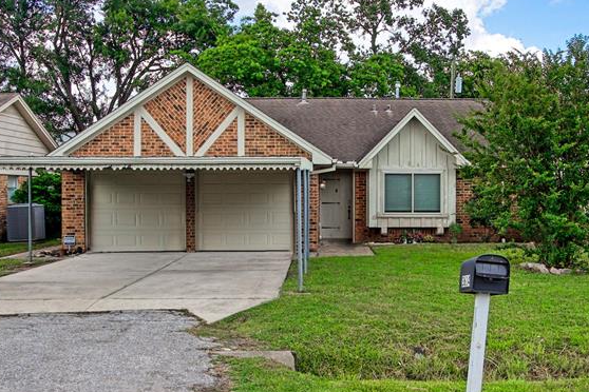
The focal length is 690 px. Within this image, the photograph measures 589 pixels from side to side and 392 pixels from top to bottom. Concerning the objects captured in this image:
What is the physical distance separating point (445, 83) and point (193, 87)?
69.4ft

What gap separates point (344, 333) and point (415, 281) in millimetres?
3715

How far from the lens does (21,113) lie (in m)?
22.5

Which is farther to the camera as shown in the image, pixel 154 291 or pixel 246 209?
pixel 246 209

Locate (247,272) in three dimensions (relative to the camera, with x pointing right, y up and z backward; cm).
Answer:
(-88, -145, -1308)

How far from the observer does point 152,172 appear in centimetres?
1757

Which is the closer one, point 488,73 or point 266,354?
point 266,354

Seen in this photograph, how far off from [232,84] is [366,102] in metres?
9.33

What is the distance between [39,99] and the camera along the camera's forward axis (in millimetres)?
35948

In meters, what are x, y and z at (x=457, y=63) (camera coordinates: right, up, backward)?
(8.22, 6.66, -34.56)

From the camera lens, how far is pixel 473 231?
1876 centimetres

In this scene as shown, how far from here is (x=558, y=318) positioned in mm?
8054

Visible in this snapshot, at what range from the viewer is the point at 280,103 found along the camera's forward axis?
2277 centimetres

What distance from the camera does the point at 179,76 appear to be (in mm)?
16525

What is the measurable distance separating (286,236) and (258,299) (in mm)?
7867

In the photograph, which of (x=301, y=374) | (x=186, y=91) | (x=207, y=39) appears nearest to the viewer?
(x=301, y=374)

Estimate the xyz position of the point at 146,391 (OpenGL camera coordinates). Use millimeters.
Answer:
(-1181, -1567, -5548)

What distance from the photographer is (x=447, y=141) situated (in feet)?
61.2

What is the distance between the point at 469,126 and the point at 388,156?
18.6 ft

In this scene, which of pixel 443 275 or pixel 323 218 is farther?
pixel 323 218

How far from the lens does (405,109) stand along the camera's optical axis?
2193 centimetres

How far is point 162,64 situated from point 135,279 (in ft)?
83.0

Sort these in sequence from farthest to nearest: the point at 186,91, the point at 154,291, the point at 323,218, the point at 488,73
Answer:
the point at 323,218, the point at 186,91, the point at 488,73, the point at 154,291
